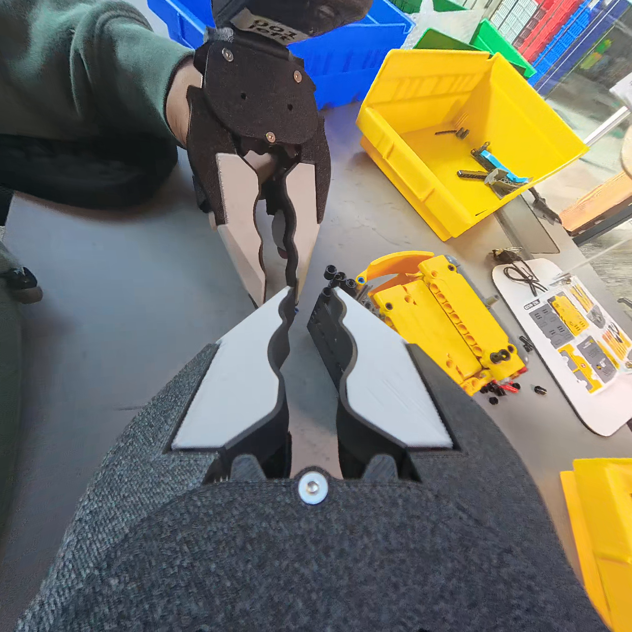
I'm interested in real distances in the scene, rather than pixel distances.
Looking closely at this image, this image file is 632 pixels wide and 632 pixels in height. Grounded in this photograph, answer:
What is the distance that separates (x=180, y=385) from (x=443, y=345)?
151 millimetres

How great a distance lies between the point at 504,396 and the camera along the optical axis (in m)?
0.276

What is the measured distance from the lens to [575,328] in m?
0.344

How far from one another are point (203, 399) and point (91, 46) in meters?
0.252

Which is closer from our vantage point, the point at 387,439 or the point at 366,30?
the point at 387,439

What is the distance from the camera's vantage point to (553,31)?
3.256 metres

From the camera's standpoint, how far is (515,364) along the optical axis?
161 mm

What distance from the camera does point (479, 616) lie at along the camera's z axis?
3.8 cm

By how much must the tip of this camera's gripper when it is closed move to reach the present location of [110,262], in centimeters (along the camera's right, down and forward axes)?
(-16.2, -2.8, 5.6)

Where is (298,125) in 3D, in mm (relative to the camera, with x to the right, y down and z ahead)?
(-12, -126, 175)

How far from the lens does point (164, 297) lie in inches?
8.28

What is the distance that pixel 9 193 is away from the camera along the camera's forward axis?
0.796 ft

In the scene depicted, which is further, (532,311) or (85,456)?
(532,311)

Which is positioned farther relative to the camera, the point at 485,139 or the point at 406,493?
the point at 485,139

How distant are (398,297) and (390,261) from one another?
26 millimetres

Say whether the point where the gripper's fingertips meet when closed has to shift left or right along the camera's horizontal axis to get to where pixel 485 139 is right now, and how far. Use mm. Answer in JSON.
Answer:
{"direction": "right", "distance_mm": 304}

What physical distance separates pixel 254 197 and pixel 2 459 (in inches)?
7.98

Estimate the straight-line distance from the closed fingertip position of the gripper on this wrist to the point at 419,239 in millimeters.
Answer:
251

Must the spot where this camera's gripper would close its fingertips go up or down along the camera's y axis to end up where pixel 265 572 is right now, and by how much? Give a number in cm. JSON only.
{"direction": "down", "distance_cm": 5.4}

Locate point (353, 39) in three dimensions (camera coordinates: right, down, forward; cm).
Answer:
(4.6, -33.8, 32.4)

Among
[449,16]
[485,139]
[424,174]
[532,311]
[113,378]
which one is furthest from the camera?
[485,139]

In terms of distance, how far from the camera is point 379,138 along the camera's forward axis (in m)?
0.335

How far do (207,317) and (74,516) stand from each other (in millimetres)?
135

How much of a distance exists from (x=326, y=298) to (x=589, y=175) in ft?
14.123

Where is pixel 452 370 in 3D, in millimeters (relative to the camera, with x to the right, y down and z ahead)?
(83, 33, 162)

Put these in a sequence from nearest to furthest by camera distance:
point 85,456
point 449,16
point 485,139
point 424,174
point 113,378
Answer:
point 85,456 < point 113,378 < point 424,174 < point 449,16 < point 485,139

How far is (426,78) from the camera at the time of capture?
36.1 centimetres
